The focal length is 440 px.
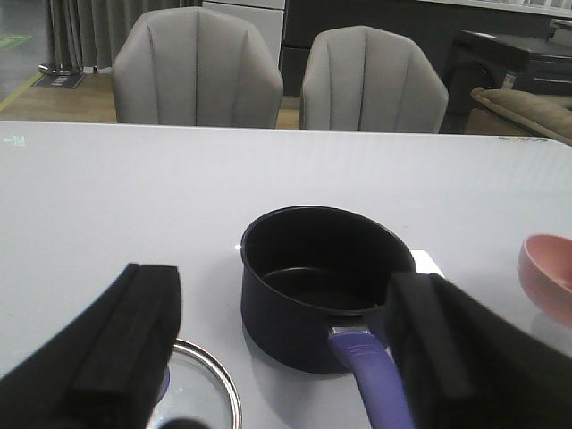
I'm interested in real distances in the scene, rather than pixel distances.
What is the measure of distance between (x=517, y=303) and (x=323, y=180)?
0.349 metres

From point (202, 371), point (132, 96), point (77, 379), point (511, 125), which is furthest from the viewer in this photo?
point (511, 125)

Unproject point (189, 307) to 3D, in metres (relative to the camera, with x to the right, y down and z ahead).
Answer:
(-0.101, 0.116, 0.460)

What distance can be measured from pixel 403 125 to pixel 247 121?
0.485 meters

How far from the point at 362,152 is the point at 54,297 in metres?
0.621

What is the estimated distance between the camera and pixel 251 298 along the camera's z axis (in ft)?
1.322

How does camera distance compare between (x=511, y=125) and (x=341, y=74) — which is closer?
(x=341, y=74)

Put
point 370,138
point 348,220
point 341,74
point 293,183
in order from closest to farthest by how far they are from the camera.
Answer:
point 348,220 → point 293,183 → point 370,138 → point 341,74

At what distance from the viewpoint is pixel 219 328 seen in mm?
441

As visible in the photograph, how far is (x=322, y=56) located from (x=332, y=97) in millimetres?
118

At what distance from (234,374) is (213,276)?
13.4 centimetres

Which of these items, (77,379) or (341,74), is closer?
(77,379)

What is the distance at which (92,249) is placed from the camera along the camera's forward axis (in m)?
0.523

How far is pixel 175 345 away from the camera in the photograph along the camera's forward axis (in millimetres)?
405

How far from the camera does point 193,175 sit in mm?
716

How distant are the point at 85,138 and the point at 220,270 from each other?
0.430m

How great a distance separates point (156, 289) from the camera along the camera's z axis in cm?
9.2

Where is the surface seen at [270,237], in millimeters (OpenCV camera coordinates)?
(-18, 46, 493)

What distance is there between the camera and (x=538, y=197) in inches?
32.44

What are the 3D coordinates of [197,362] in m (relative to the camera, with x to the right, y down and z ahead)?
(-0.081, 0.150, 0.401)

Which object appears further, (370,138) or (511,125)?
(511,125)

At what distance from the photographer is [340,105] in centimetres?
130.2

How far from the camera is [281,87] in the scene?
119.1cm
